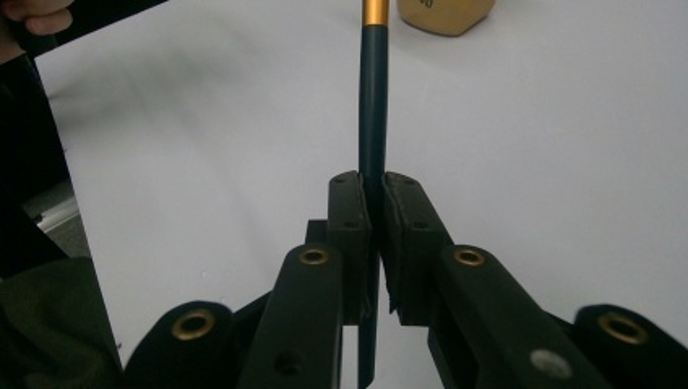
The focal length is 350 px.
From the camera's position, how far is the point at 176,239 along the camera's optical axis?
215 millimetres

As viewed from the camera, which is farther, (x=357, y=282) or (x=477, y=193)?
(x=477, y=193)

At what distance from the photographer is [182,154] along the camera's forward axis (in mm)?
260

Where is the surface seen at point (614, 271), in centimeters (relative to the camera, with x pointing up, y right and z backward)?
(-3.6, 12.6, -16.2)

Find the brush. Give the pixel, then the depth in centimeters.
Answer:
[374, 106], 8.2 centimeters

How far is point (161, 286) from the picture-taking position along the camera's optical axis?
7.78 inches

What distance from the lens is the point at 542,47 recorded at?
26.9cm

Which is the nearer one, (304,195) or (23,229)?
(304,195)

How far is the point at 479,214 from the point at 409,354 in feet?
0.272

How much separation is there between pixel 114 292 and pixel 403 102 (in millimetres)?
221

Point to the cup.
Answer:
(442, 12)

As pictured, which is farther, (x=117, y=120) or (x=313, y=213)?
(x=117, y=120)

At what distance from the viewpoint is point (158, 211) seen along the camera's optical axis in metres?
0.231

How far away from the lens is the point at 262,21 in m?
0.364

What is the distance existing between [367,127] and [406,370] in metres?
0.117

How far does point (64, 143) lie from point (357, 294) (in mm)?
326

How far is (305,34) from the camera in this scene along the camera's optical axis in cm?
33.6

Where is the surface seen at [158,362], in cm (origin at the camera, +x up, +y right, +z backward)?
(-2.4, -2.7, -5.0)

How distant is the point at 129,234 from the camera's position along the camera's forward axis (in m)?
0.224
